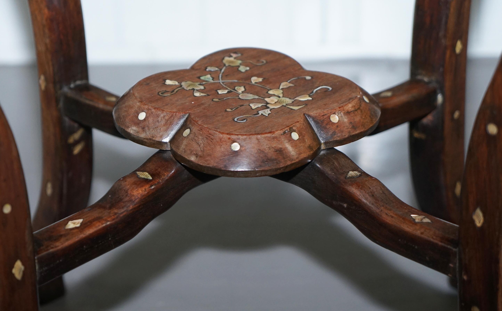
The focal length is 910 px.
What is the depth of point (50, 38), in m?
0.82
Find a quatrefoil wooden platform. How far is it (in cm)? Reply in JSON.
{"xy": [246, 112], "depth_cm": 68.4}
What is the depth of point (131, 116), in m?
0.70
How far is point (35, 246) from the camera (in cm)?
63.4
